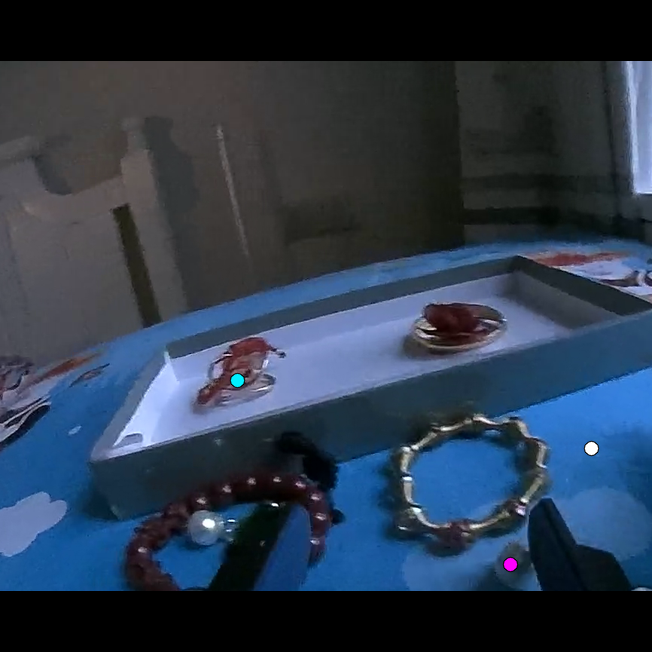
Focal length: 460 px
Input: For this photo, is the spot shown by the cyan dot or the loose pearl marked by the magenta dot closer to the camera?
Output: The loose pearl marked by the magenta dot
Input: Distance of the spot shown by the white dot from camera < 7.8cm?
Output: Nope
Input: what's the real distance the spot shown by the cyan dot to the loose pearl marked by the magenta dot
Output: 20.2cm
